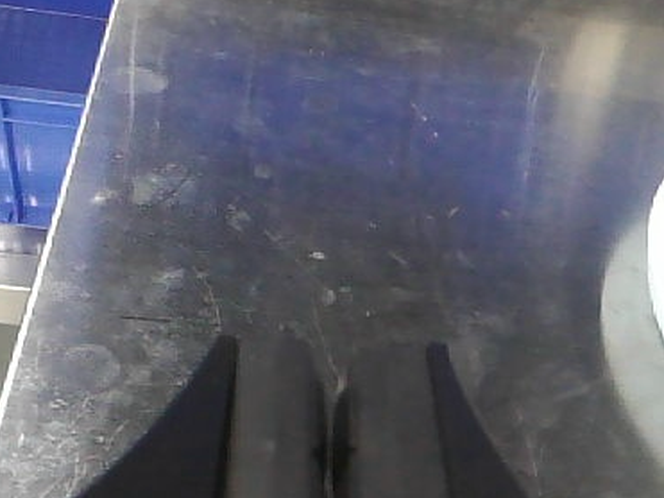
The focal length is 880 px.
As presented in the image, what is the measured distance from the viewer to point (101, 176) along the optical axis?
32.6 cm

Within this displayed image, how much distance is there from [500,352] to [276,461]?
222 mm

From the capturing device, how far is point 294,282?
0.309 m

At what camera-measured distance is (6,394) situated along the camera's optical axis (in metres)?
0.265

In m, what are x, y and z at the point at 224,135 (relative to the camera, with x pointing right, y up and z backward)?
(-0.043, 0.045, -0.350)

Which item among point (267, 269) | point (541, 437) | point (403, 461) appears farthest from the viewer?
point (267, 269)

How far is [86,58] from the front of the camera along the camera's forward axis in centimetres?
94.6

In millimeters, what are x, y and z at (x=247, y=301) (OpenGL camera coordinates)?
(-28, -18, -301)

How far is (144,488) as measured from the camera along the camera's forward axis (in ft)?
0.274

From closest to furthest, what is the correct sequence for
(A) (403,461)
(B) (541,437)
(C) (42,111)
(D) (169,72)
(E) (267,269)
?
(A) (403,461), (B) (541,437), (E) (267,269), (D) (169,72), (C) (42,111)

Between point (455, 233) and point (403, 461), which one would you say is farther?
point (455, 233)

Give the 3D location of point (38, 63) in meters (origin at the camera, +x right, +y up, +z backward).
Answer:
(-0.310, 0.196, -0.930)

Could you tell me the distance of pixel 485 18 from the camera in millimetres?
431

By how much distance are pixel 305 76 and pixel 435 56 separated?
0.064 metres

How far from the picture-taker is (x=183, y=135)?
0.346 meters

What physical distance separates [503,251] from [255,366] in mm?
239

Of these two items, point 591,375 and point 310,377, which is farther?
point 591,375

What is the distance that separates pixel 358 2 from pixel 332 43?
0.120 feet

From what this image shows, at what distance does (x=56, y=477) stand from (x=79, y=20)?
2.701 ft

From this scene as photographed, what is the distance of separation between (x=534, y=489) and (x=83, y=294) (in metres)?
0.154

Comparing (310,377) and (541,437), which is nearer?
(310,377)

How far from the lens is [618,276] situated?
338 mm

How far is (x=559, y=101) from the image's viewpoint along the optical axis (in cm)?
39.8
